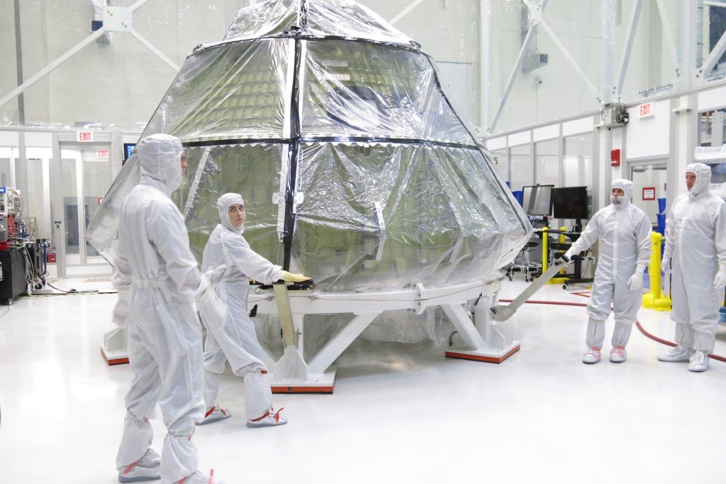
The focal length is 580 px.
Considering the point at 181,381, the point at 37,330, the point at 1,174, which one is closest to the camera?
the point at 181,381

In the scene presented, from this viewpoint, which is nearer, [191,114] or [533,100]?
[191,114]

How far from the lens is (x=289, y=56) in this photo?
5191 millimetres

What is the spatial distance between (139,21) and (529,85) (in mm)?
7631

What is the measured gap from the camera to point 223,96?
525cm

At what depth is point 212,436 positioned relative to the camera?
3.59 metres

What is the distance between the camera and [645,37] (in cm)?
852

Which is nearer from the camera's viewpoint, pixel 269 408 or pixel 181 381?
pixel 181 381

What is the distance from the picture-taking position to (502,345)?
5293mm

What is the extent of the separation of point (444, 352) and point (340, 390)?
1.39m

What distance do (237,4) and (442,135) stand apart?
7.74m

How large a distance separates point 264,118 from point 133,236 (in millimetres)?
2503

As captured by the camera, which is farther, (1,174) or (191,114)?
(1,174)

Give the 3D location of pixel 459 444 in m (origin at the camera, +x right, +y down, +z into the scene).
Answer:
(0.57, 1.20, 3.44)

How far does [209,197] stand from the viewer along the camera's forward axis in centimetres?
471

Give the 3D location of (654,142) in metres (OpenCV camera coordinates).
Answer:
(4.08, -1.39, 8.13)

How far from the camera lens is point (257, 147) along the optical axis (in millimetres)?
4723

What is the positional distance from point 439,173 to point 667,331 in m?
3.37

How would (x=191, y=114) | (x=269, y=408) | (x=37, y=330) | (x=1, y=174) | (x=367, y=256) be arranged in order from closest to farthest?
(x=269, y=408), (x=367, y=256), (x=191, y=114), (x=37, y=330), (x=1, y=174)

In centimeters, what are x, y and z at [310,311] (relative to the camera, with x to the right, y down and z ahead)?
(-40, 53, 440)

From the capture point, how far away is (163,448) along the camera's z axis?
107 inches

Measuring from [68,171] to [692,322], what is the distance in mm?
10521

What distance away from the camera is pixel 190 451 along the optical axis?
273 cm
